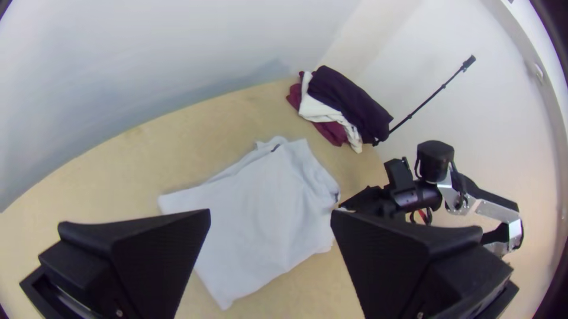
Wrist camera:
By what amount is the spot at pixel (x=349, y=133) deeper than the spot at pixel (x=340, y=237)? Measure in meters. -> by 0.469 m
Tell me the distance from the camera to the spot at pixel (x=314, y=166). Measure in meters. -> It's roughly 0.462 m from the lens.
Is it the case that the spot at pixel (x=169, y=134) lies farther from the camera than the spot at pixel (x=384, y=39)? Write 1 for yes and 0 for no. -> 0
what is distance of the spot at pixel (x=403, y=41) to the camera
Measure in meters. -> 1.200 m.
